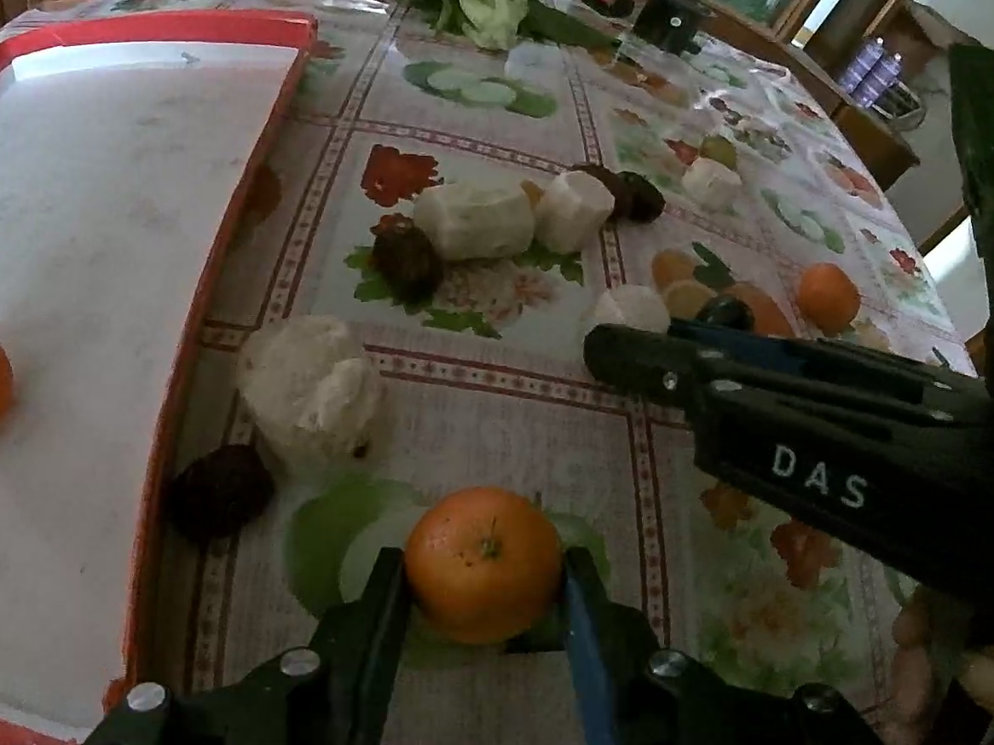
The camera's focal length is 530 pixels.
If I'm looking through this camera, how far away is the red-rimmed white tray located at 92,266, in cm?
13.0 centimeters

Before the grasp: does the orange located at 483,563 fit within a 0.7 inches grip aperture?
no

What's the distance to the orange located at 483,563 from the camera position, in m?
0.100 meters

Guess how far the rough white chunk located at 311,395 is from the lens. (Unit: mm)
110 millimeters

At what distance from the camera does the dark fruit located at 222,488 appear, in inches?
4.2 inches

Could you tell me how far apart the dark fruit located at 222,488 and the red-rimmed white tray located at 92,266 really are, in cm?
9.7 centimeters

